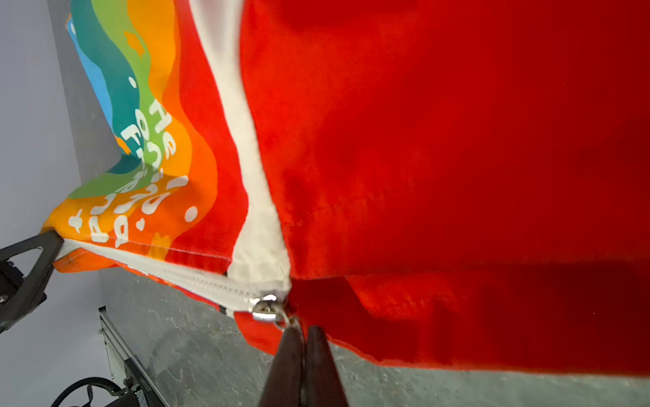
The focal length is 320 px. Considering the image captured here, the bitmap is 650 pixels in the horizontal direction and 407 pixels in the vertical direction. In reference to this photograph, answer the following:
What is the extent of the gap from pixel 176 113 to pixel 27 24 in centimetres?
67.6

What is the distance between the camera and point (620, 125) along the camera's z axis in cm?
7.5

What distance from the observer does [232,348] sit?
270mm

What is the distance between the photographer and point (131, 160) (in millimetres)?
260

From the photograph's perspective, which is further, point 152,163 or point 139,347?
point 139,347

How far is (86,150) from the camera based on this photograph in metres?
0.525

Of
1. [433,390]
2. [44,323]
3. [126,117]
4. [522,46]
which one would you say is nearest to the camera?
[522,46]

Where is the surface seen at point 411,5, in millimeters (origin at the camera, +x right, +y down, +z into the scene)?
(24, -51, 84)

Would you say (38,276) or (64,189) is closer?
(38,276)

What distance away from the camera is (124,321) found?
55.3 cm

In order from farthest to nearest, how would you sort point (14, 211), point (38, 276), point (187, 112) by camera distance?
point (14, 211), point (38, 276), point (187, 112)

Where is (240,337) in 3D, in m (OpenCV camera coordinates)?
(-0.067, 0.096, 0.255)

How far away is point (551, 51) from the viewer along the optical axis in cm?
7.6

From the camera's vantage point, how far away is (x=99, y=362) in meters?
0.732

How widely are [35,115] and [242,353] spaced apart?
663 mm

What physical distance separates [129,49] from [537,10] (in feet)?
0.737

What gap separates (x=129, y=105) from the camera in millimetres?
224

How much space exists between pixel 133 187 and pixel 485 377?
0.240 meters

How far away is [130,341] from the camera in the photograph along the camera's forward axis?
552 mm

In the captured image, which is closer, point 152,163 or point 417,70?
point 417,70

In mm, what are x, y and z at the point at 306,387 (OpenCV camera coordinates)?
(-5, 38, 76)

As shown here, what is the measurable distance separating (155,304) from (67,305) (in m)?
0.442

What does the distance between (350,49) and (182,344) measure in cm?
36.7
